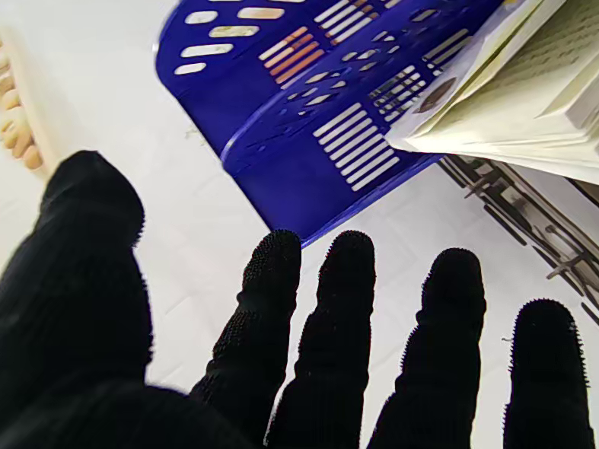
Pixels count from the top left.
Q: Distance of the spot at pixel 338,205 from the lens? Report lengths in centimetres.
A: approx. 32.8 cm
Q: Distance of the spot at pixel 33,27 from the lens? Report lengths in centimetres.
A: approx. 76.8 cm
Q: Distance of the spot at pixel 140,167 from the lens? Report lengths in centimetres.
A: approx. 57.8 cm
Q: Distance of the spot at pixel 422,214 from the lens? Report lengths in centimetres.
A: approx. 44.2 cm
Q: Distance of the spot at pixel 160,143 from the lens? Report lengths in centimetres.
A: approx. 58.8 cm
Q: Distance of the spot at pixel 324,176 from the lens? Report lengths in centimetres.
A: approx. 33.3 cm
